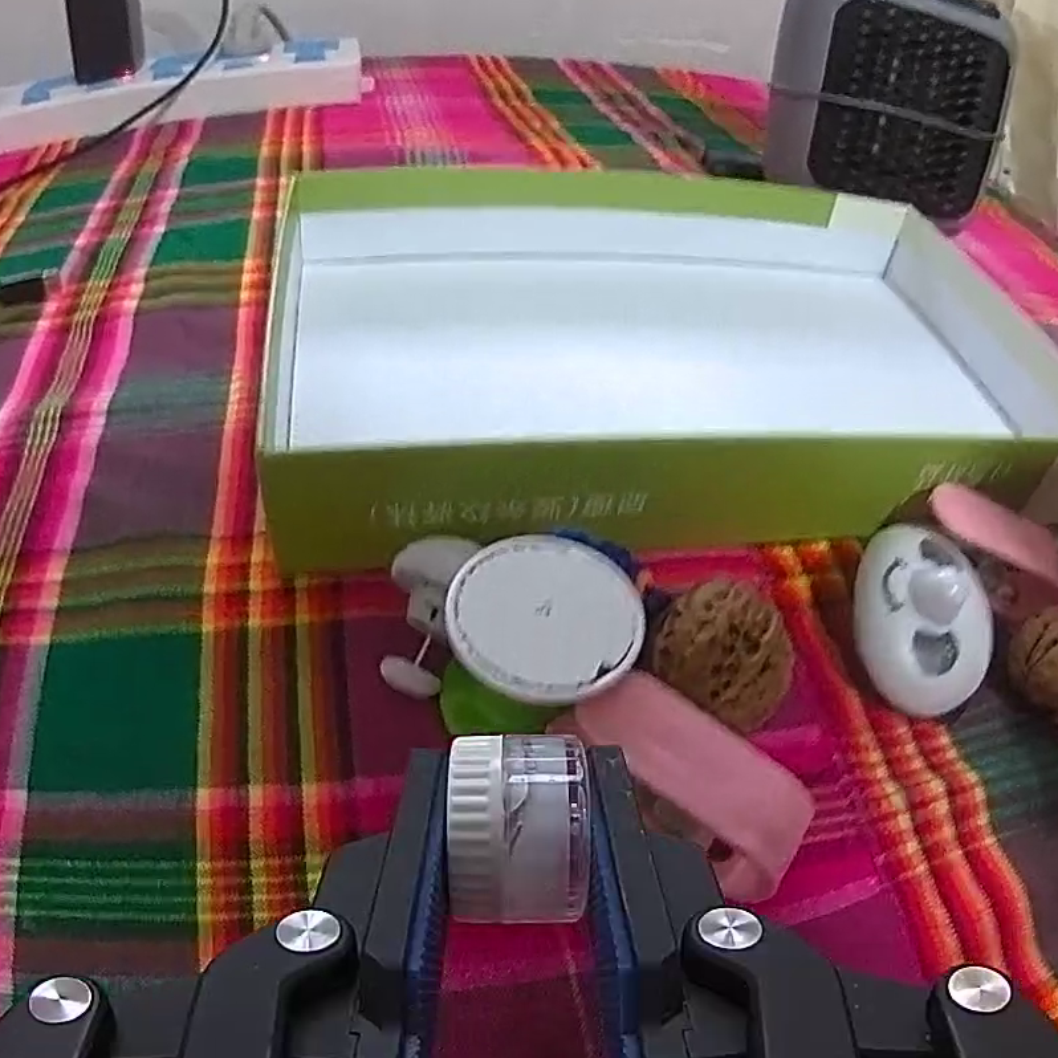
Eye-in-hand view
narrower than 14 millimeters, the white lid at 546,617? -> No.
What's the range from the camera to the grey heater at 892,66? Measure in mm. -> 278
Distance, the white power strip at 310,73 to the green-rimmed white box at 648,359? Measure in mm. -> 294
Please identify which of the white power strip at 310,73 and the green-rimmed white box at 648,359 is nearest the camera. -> green-rimmed white box
